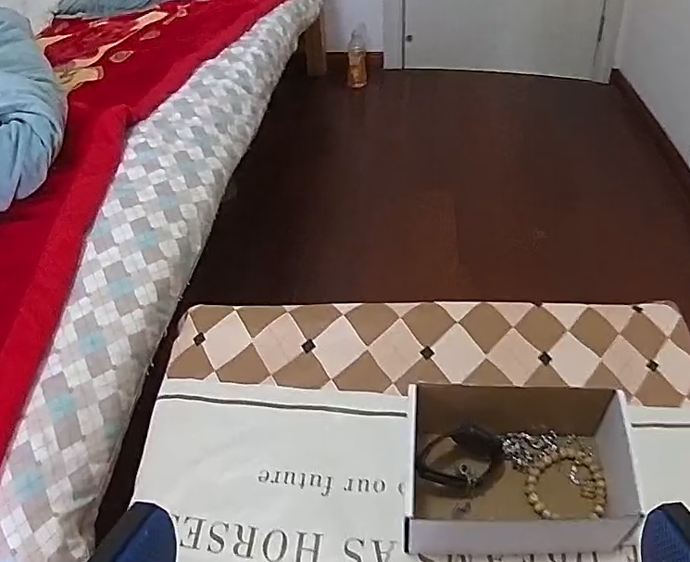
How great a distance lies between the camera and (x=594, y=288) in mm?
1258

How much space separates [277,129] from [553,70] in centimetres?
117.8

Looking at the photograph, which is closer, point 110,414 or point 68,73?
point 110,414

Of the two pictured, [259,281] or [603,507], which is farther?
[259,281]

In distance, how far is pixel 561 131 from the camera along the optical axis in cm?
182.3

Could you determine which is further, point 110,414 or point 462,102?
point 462,102

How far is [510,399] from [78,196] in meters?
0.623

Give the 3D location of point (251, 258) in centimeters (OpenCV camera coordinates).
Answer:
(-23.4, -5.8, 141.1)

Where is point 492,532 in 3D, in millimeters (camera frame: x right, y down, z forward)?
(105, 181, 373)

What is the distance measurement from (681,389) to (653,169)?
1396 mm

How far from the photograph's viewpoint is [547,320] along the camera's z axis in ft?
1.929

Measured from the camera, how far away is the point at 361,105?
200.4 cm

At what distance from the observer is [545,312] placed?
1.962ft

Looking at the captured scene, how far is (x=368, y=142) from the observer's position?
179.5 cm

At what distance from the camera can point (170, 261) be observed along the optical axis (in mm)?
732

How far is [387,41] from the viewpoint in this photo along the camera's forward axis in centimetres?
216.5

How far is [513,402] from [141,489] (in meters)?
0.344

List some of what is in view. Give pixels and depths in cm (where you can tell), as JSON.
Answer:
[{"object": "wooden bead bracelet", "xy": [564, 486]}, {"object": "bed", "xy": [106, 231], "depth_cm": 71.8}, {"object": "black strap bracelet", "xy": [459, 455]}, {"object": "silver chain", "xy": [529, 444]}, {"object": "small open cardboard box", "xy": [624, 453], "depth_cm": 40.1}]
